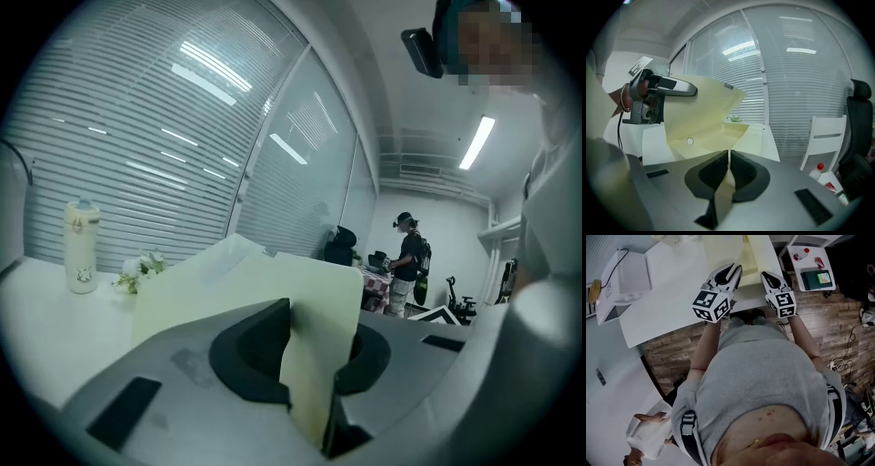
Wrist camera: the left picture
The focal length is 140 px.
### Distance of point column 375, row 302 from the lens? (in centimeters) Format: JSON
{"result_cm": 121.4}

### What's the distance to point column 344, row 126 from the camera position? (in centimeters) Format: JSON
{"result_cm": 110.3}

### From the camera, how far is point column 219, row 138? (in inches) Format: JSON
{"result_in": 15.7}

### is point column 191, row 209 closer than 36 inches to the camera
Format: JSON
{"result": true}

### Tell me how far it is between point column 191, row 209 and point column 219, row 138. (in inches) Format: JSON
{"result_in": 10.7}

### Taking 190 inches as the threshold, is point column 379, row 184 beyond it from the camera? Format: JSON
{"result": false}

